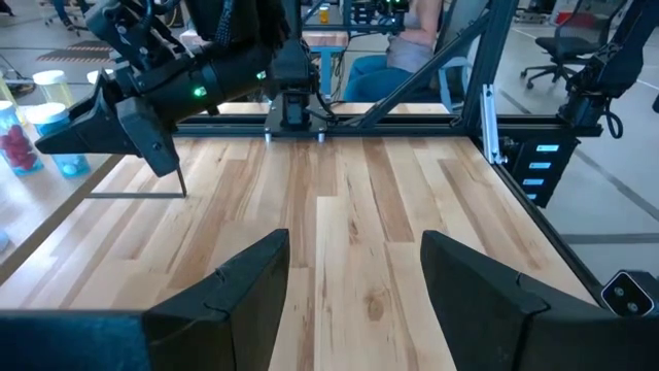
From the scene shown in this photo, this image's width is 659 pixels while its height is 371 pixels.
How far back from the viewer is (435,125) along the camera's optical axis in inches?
27.44

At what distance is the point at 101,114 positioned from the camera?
264 mm

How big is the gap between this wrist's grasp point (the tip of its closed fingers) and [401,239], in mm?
351

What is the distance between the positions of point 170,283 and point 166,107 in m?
0.21

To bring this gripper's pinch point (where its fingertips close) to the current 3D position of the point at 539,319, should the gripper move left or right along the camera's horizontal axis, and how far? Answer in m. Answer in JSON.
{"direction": "right", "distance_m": 0.026}

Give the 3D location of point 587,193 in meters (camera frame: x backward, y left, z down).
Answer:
(-1.965, -1.524, 0.029)

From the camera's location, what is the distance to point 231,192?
527 millimetres

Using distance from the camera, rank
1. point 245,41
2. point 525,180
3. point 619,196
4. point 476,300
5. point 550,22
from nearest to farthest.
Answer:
point 476,300, point 245,41, point 525,180, point 619,196, point 550,22

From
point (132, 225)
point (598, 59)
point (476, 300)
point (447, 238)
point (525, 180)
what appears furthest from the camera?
point (525, 180)

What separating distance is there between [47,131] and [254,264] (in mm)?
296

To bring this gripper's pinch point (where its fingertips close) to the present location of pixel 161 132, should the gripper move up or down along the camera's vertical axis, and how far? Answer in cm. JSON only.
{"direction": "up", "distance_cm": 6.3}

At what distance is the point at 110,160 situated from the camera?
1.087 feet

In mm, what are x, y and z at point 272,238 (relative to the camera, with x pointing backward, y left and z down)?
(-97, 17, 15)

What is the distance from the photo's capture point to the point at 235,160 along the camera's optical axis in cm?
60.7

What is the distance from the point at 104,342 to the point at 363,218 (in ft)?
1.48

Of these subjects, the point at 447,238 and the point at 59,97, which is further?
the point at 59,97

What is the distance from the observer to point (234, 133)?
0.68 m

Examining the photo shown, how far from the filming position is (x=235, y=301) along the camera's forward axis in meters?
0.06

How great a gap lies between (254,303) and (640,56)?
814 millimetres

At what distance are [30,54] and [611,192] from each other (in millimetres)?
5432

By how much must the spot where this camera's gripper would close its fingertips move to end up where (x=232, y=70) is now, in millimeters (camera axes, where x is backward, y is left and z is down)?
(-173, 95, -119)

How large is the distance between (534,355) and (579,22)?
4.47 m

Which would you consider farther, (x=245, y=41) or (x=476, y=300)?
(x=245, y=41)

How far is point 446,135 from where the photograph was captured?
69.1cm

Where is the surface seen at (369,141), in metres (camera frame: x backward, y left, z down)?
(-0.670, -0.075, -0.093)

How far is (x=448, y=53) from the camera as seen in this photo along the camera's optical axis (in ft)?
1.95

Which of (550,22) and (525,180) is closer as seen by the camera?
(525,180)
